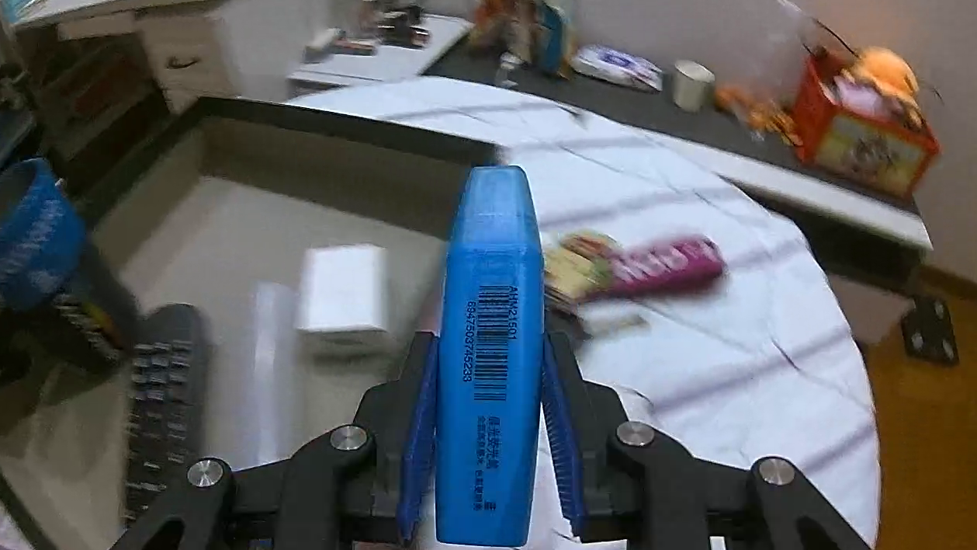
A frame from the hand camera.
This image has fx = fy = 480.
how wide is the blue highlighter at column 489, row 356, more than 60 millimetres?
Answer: no
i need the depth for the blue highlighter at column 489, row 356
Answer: 10.9 centimetres
